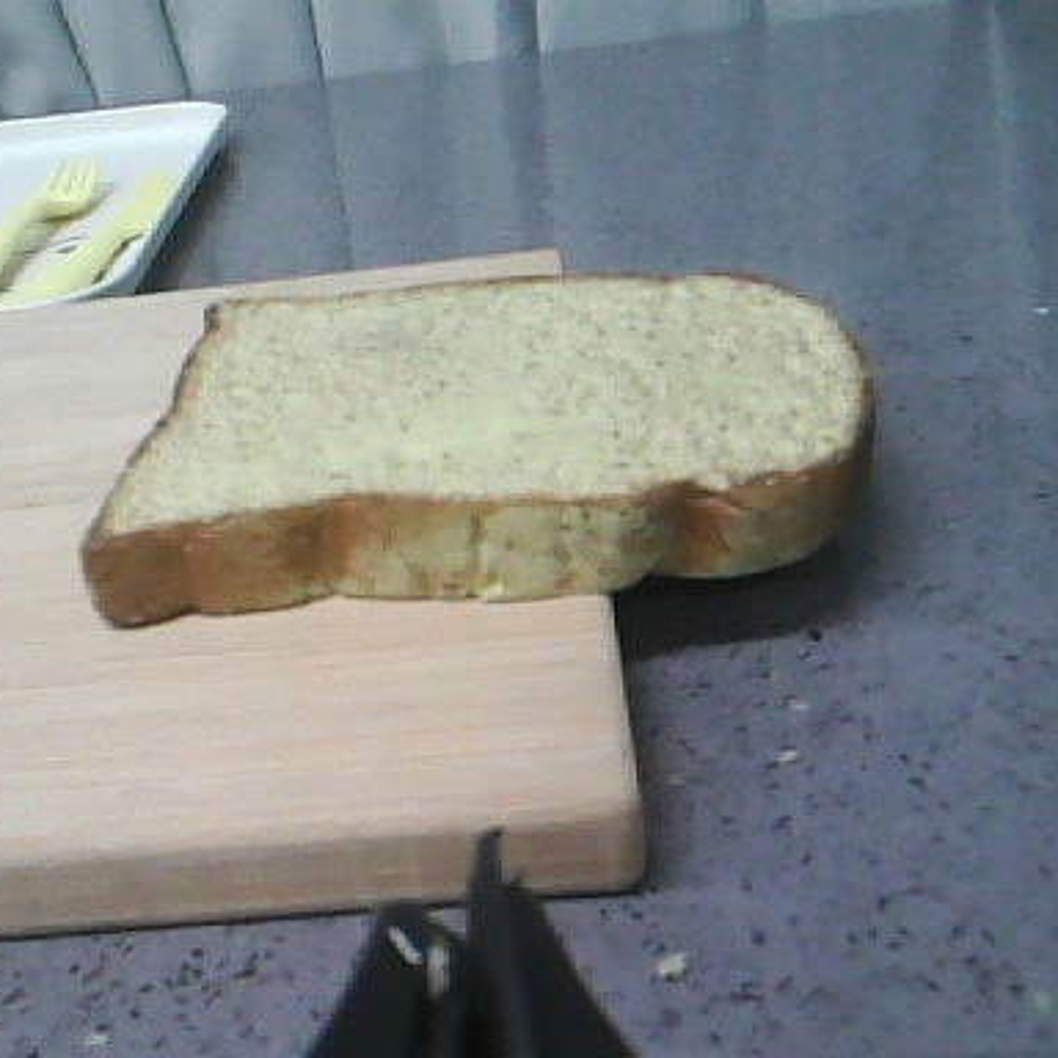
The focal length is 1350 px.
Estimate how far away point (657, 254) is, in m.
0.426
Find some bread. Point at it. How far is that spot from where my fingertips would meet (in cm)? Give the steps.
Where the fingertips would meet: pixel (469, 1001), depth: about 11.7 cm
Bread: pixel (549, 433), depth: about 25.4 cm
Ahead = object depth - fingertip depth = 25.4 - 11.7 = 13.7 cm
Right of the fingertips: about 1.9 cm
Down from the fingertips: about -6.9 cm
Straight-line distance = sqrt(ahead^2 + right^2 + down^2) = sqrt(13.7^2 + 1.9^2 + (-6.9)^2) = 15.5 cm
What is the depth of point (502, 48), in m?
0.694
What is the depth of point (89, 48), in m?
0.699
